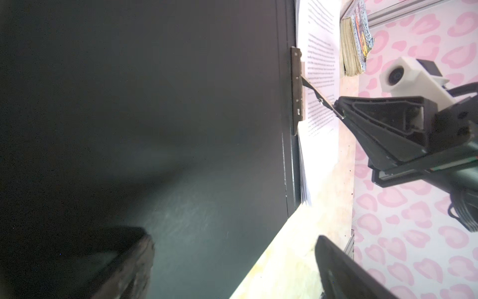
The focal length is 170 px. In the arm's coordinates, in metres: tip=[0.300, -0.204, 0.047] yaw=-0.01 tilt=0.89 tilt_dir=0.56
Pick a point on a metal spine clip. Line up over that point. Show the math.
Metal spine clip: pixel (297, 90)
Spot straight below the gripper: (193, 224)
Gap right in the image ≈ 0.153 m
Gap up in the image ≈ 0.119 m
Image right, in the arm's axes = (cos(yaw), sin(yaw)) = (cos(-0.01), sin(-0.01)) = (1.000, -0.010)
Image up, in the arm's axes = (-sin(yaw), cos(yaw)) = (0.010, 1.000)
Move = gap right * image right + gap up * image up = 0.153 * (1.000, -0.010) + 0.119 * (0.010, 1.000) = (0.154, 0.117) m
New position = tip + move = (0.300, -0.204) + (0.154, 0.117) = (0.454, -0.087) m
Distance to move = sqrt(0.154^2 + 0.117^2) = 0.193 m
Lined up before moving (within 0.02 m)? 0.193 >= 0.02, so no
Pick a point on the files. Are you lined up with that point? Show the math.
Files: pixel (323, 51)
Spot straight below the gripper: (193, 224)
Gap right in the image ≈ 0.267 m
Gap up in the image ≈ 0.207 m
Image right, in the arm's axes = (cos(yaw), sin(yaw)) = (cos(-0.01), sin(-0.01)) = (1.000, -0.010)
Image up, in the arm's axes = (-sin(yaw), cos(yaw)) = (0.010, 1.000)
Move = gap right * image right + gap up * image up = 0.267 * (1.000, -0.010) + 0.207 * (0.010, 1.000) = (0.269, 0.204) m
New position = tip + move = (0.300, -0.204) + (0.269, 0.204) = (0.569, 0.000) m
Distance to move = sqrt(0.269^2 + 0.204^2) = 0.338 m
Lined up (within 0.02 m)? 0.338 >= 0.02, so no
